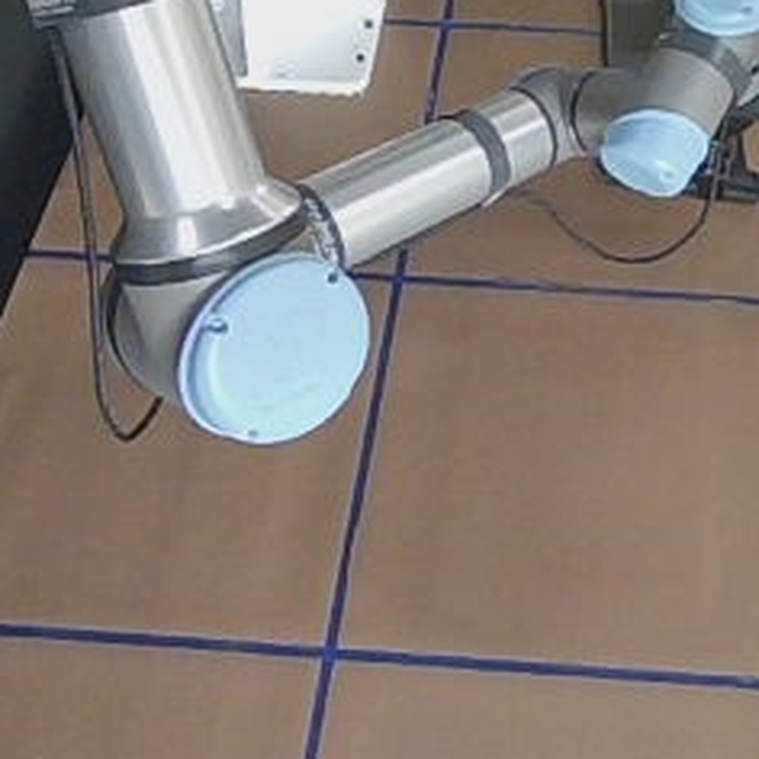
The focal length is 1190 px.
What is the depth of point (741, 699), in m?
1.003
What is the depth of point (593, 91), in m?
0.971
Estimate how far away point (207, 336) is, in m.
0.656
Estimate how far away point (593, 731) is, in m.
0.987
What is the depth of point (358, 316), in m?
0.712
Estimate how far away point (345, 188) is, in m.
0.885
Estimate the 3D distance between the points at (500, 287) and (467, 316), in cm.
5.0
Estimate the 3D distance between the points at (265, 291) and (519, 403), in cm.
52.7
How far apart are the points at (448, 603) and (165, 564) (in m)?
0.260
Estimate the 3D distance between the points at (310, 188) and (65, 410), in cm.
44.7
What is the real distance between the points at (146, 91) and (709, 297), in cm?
71.7
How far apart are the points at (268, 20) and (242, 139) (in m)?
0.778
